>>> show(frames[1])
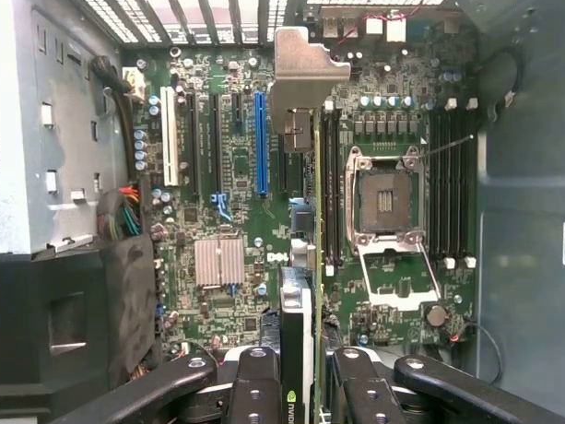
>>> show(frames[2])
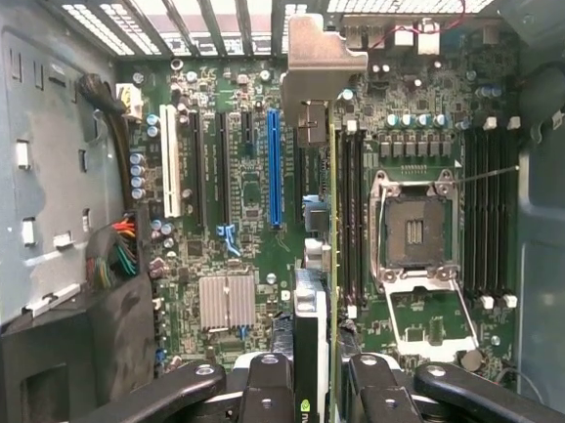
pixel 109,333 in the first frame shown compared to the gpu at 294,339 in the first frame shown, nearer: gpu at 294,339 in the first frame shown
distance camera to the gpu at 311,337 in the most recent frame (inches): 4.9
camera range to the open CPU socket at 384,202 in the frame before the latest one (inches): 13.5
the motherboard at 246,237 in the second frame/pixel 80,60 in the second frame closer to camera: pixel 80,60 in the second frame
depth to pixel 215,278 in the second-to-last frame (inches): 13.2
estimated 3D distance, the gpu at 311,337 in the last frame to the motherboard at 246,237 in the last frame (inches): 7.7
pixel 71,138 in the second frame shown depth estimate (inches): 9.3
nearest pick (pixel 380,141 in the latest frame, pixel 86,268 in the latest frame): pixel 86,268 in the latest frame
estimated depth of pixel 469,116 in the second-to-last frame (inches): 13.4
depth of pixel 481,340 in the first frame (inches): 13.7
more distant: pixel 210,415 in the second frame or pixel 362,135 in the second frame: pixel 362,135 in the second frame
